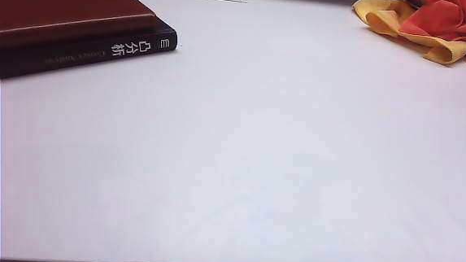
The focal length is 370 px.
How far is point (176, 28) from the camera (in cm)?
53.1
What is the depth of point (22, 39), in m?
0.369
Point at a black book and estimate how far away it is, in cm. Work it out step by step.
Location: (26, 59)
Opposite edges: (85, 38), (89, 63)
Apparent size = sqrt((89 - 85)^2 + (63 - 38)^2) = 25 px
True size ≈ 2.7 cm
Depth = focal length * true size / apparent size = 370 * 2.7 / 25 = 40.0 cm
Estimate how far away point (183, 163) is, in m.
0.305
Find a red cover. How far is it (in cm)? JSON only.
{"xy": [53, 10], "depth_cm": 40.7}
